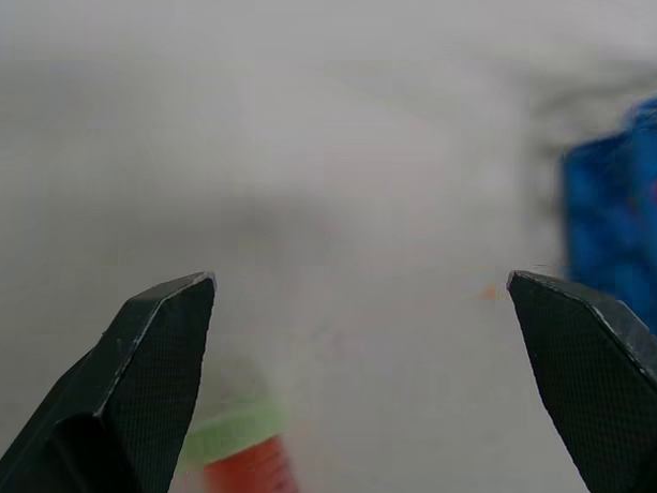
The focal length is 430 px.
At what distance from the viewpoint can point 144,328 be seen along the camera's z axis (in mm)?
67

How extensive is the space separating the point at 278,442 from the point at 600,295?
118 mm

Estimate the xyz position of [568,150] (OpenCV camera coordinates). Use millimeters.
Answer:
(144, -58, 254)

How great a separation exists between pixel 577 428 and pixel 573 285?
26mm

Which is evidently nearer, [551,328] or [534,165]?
[551,328]

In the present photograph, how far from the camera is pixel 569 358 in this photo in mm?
77

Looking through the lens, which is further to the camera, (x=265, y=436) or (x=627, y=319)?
(x=265, y=436)

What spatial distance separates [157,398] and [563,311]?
7.4cm

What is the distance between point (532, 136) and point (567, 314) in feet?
0.665

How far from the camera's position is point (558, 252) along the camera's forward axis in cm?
22.6

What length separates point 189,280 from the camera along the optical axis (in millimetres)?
89

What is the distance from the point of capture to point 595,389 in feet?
0.229

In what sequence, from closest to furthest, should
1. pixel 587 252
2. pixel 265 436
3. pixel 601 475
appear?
1. pixel 601 475
2. pixel 265 436
3. pixel 587 252

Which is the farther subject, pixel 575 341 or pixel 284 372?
pixel 284 372

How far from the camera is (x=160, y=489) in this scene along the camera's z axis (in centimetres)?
6.8

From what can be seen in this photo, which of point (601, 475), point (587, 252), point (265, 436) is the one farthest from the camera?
point (587, 252)

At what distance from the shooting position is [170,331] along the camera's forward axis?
75 mm

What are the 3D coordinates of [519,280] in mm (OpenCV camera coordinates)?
(43, 8, 96)

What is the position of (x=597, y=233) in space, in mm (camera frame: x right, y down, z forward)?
(143, -7, 225)

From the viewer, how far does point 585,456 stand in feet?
0.236

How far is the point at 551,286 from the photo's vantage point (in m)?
0.084

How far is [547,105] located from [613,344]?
9.38 inches
